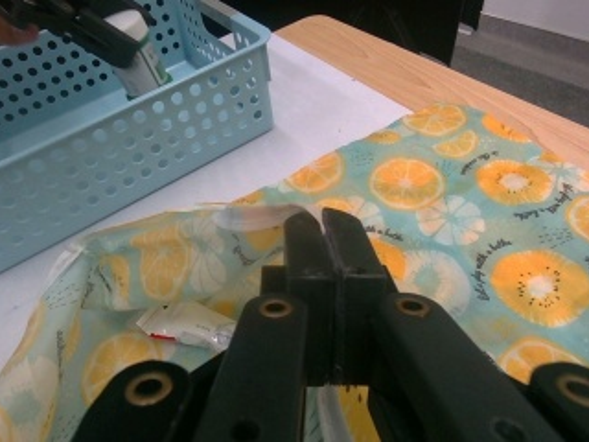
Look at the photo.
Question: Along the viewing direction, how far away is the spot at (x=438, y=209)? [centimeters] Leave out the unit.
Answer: 27.1

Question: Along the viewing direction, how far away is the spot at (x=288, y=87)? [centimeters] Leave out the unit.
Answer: 40.2

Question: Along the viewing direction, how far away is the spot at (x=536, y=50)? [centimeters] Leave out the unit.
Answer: 149.7

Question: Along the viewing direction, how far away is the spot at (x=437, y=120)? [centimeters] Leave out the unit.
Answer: 32.3

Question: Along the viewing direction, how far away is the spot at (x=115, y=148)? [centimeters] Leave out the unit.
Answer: 28.0

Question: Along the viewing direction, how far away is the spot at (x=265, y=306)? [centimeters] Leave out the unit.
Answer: 7.5

